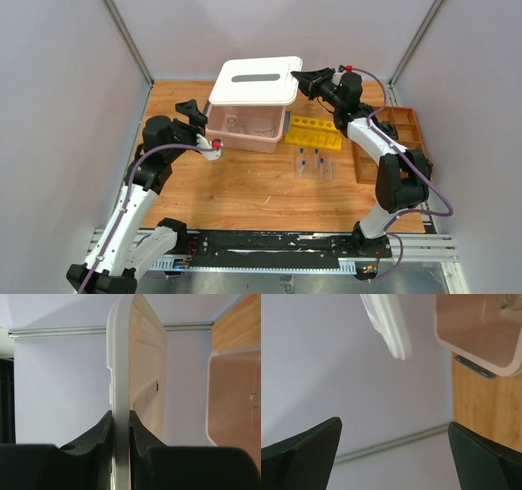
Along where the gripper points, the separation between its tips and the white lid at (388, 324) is 3.6in.
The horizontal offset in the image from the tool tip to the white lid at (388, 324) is 0.3in to the left.
